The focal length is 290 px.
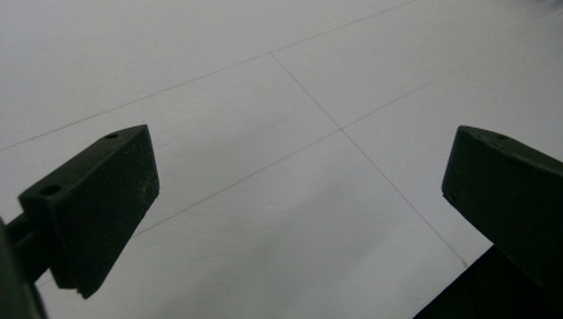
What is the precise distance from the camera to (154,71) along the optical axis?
219mm

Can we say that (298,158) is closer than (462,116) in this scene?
Yes

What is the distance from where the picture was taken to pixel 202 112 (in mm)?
200

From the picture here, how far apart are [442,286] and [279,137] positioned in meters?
0.12

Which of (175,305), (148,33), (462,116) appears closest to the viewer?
(175,305)

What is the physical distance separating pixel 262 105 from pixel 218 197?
0.08m

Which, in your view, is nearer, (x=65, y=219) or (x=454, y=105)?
(x=65, y=219)

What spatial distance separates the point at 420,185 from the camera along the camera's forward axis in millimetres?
181

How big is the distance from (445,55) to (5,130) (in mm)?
333

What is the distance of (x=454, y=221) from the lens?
0.554 feet

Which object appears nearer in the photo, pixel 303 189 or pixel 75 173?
pixel 75 173

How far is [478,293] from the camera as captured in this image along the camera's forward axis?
0.15 m

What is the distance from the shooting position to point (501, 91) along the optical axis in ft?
0.76

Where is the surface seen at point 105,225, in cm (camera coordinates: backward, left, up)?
(-6.6, 4.0, -1.5)

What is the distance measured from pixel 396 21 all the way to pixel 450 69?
0.07 metres

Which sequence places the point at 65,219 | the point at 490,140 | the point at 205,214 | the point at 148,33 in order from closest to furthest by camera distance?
the point at 65,219
the point at 490,140
the point at 205,214
the point at 148,33

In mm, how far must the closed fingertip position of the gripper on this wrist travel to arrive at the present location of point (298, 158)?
77

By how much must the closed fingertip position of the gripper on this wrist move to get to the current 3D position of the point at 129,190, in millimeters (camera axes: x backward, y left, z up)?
(33, 44, -13)

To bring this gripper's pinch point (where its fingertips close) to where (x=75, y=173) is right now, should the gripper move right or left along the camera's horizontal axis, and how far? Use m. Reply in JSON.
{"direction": "left", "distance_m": 0.049}

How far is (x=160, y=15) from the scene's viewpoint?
0.26m

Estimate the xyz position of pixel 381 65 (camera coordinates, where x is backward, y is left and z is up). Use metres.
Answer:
(-0.239, -0.083, 0.078)

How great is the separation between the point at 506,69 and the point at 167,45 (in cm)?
28.7

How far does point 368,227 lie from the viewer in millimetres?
163

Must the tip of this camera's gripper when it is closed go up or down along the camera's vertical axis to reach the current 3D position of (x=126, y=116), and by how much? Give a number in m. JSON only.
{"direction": "up", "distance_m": 0.025}

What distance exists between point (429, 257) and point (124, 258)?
0.16 m

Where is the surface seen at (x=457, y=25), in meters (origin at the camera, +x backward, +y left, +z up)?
(-0.276, -0.170, 0.129)

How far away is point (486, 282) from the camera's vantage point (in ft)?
0.50
